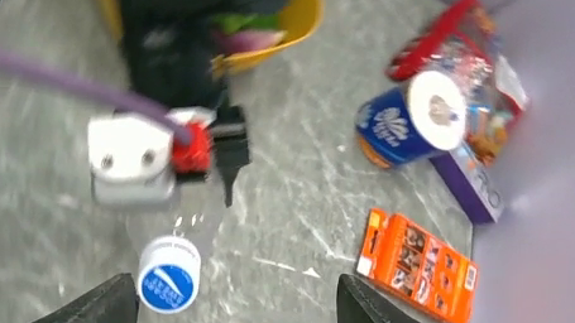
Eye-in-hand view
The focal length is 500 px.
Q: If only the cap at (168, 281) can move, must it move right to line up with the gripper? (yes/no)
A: yes
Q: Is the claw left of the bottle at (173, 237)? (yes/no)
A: no
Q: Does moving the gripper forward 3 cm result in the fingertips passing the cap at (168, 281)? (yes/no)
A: no
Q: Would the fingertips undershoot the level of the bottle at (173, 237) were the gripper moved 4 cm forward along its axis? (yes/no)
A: yes
